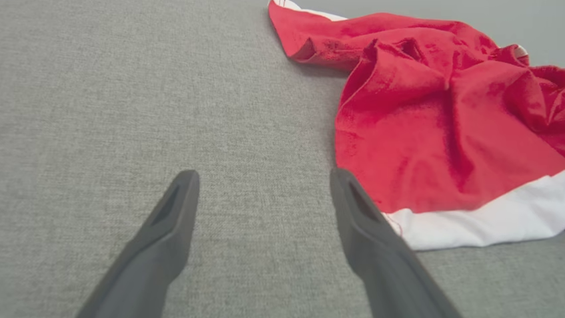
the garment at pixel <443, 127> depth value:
22.0 cm
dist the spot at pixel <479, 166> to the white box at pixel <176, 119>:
white box not visible
